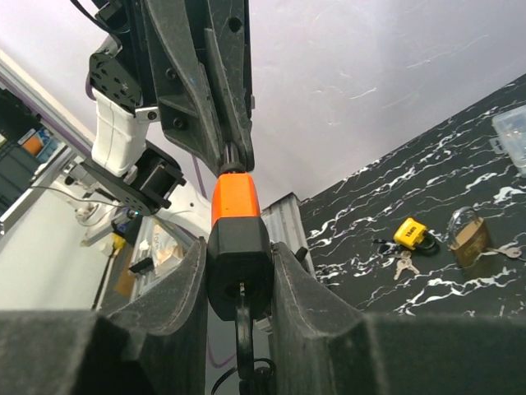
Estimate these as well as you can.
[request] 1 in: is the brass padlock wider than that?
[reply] yes
